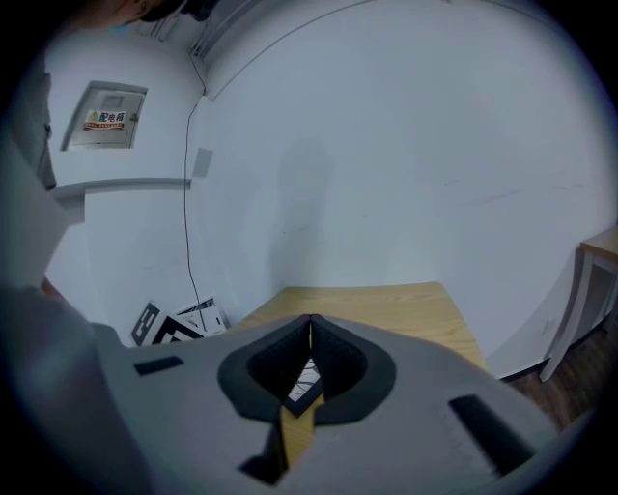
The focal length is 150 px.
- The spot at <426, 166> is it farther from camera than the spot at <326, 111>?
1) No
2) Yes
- 1) No
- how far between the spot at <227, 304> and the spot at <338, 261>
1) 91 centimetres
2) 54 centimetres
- 1) 91 centimetres
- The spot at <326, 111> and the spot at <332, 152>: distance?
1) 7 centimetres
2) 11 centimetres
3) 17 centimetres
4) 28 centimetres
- 3) 17 centimetres
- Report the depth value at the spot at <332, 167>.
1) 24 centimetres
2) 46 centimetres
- 2) 46 centimetres
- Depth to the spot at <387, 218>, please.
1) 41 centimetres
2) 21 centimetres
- 1) 41 centimetres
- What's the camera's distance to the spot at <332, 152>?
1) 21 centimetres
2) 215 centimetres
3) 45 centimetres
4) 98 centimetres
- 3) 45 centimetres
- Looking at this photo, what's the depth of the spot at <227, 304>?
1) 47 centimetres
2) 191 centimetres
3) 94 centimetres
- 3) 94 centimetres
